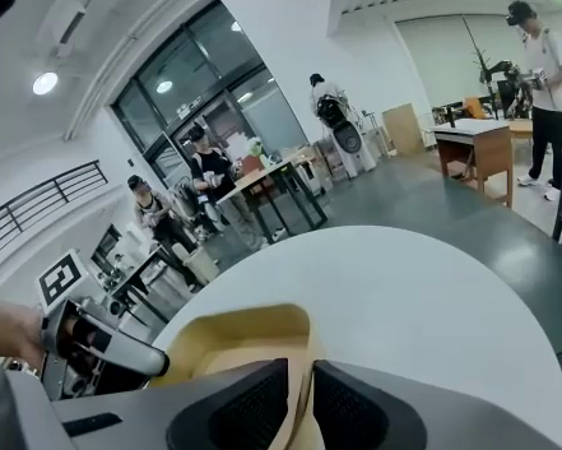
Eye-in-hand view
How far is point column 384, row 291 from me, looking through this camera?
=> 0.15 m
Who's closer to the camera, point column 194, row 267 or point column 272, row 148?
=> Point column 194, row 267
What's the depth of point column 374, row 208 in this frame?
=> 1.71 m
